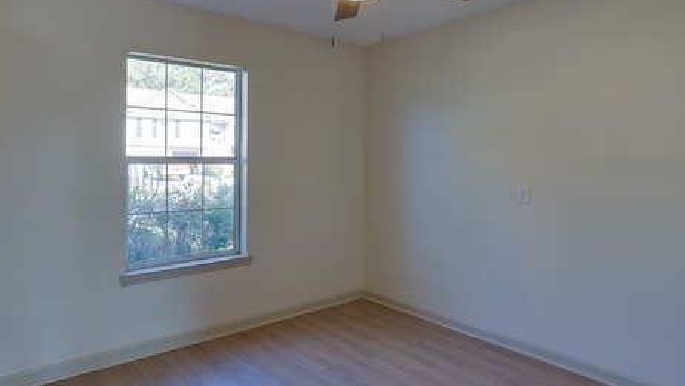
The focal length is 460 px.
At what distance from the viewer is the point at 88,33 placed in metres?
2.77

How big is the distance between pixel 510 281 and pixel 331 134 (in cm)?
194

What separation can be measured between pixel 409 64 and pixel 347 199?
4.36ft

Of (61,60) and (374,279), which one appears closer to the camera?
(61,60)

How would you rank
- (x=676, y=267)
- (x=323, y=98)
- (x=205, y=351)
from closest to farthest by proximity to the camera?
(x=676, y=267) < (x=205, y=351) < (x=323, y=98)

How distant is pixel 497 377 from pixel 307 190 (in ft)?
6.76

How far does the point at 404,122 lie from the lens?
4.05 m

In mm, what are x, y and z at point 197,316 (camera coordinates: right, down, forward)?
(-1075, 917, 3319)

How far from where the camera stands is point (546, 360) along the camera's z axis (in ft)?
10.3

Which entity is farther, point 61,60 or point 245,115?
point 245,115

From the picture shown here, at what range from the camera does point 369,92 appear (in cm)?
436

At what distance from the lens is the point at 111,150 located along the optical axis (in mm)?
2896

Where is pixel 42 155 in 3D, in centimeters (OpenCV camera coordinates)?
(-178, -22, 262)

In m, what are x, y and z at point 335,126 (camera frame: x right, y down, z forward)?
(-0.07, -0.60, 4.20)

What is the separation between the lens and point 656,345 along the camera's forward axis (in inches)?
105

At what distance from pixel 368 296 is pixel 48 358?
2691 millimetres

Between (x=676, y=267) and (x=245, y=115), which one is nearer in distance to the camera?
(x=676, y=267)

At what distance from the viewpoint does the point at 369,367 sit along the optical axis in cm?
299

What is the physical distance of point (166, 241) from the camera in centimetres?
324

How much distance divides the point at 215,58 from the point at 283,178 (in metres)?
1.08

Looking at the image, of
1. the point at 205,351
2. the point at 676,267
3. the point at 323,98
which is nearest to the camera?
the point at 676,267

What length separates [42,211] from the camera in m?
2.64

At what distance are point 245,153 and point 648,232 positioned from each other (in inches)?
107
